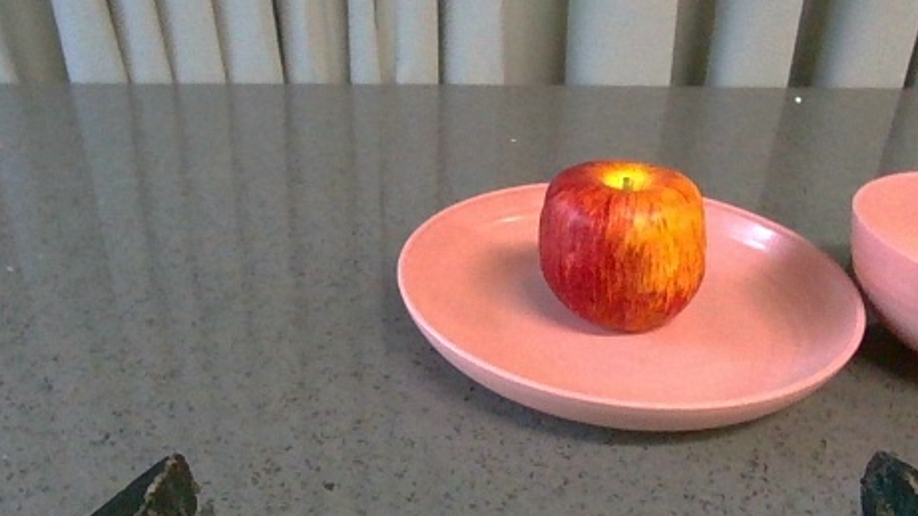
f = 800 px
In camera coordinates, the plate at pixel (769,327) has a depth of 13.5 in.
The real-world width of the apple is close to 2.7 in.
From the viewpoint of this photo, the apple is 12.0 in away.
